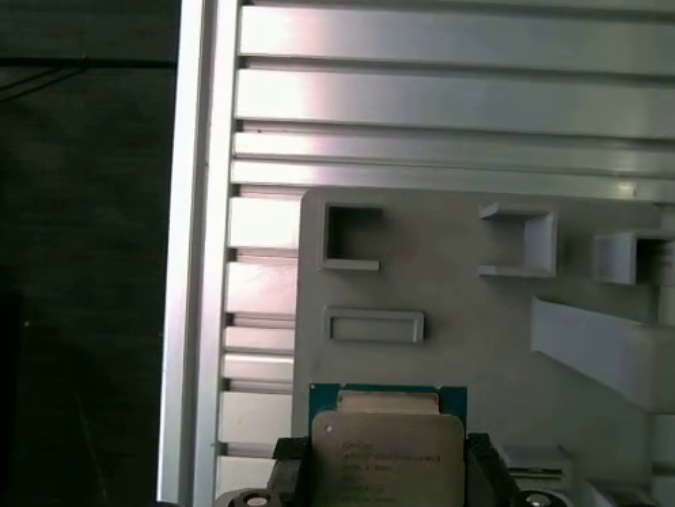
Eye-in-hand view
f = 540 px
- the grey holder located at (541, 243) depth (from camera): 29.0 centimeters
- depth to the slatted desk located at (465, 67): 33.0 centimeters
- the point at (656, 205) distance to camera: 32.5 centimeters
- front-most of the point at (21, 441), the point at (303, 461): the point at (303, 461)
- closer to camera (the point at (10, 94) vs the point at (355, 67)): the point at (355, 67)
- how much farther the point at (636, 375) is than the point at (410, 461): 3.6 centimeters
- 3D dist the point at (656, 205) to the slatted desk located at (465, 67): 14.6 centimeters
